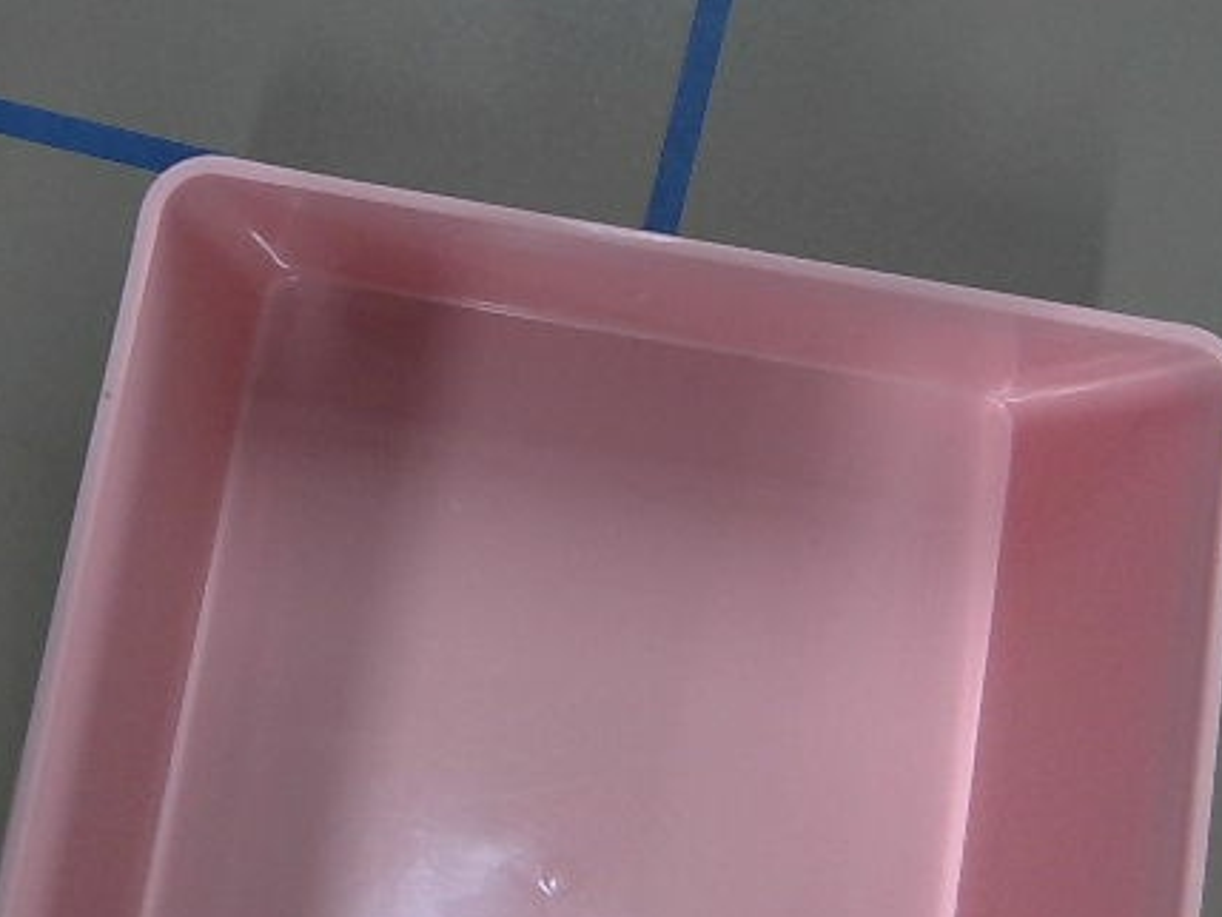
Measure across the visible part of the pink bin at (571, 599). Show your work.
Actual size ≈ 24.4 cm
Edge pixels: (65, 563), (1218, 688)
Apparent size = √((1218 − 65)² + (688 − 563)²) = 1160 px
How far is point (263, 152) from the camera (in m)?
0.389
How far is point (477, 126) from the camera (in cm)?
39.2
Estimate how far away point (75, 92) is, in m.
0.390
